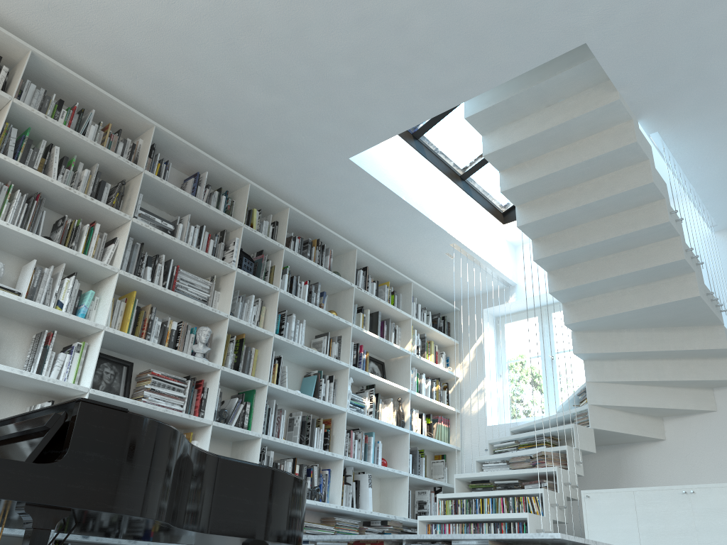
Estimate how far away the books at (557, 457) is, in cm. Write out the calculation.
Opposite edges: (544, 456), (566, 457)
Real size ≈ 16.4 cm
Size in pixels = sqrt((566 - 544)^2 + (457 - 456)^2) = 22 px
Focal length ≈ 630 px
Distance = focal length * real size / size in pixels = 630 * 16.4 / 22 = 469.6 cm
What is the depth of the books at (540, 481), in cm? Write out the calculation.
Opposite edges: (522, 483), (555, 481)
Real size ≈ 23.2 cm
Size in pixels = sqrt((555 - 522)^2 + (483 - 481)^2) = 33 px
Distance = focal length * real size / size in pixels = 630 * 23.2 / 33 = 442.9 cm
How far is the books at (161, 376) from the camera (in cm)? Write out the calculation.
Opposite edges: (137, 375), (186, 380)
Real size ≈ 32.2 cm
Size in pixels = sqrt((186 - 137)^2 + (380 - 375)^2) = 49 px
Distance = focal length * real size / size in pixels = 630 * 32.2 / 49 = 414.0 cm
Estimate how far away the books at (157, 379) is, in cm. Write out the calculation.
Opposite edges: (136, 378), (187, 382)
Real size ≈ 33.3 cm
Size in pixels = sqrt((187 - 136)^2 + (382 - 378)^2) = 51 px
Distance = focal length * real size / size in pixels = 630 * 33.3 / 51 = 411.4 cm
